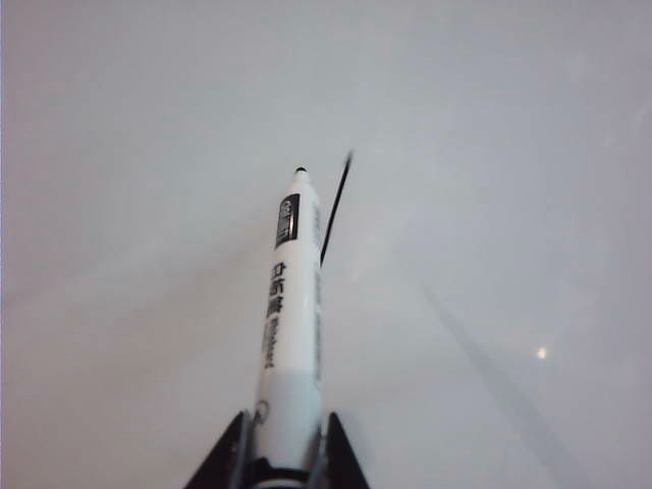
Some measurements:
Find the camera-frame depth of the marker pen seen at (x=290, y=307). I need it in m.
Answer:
0.114
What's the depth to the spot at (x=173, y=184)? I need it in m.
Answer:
0.269
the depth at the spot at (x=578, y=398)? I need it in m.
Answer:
0.216
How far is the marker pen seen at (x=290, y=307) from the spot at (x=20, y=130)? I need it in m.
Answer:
0.286
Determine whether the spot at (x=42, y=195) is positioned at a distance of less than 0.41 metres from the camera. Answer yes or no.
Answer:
yes
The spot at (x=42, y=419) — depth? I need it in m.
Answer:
0.402
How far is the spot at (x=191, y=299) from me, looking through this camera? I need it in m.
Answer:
0.292
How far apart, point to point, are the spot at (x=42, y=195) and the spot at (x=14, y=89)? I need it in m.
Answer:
0.069
